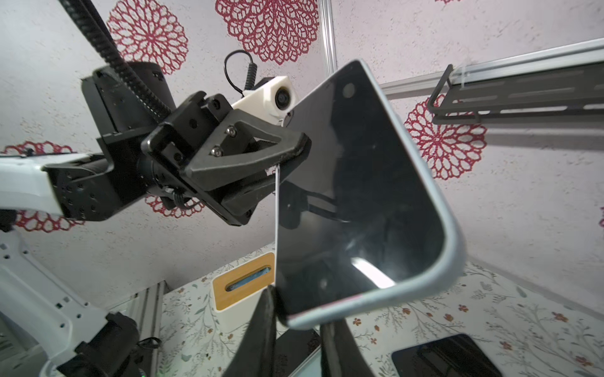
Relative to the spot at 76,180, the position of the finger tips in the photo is lower.
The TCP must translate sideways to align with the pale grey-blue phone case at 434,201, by 5 cm right.
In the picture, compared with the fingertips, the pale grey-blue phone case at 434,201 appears higher.
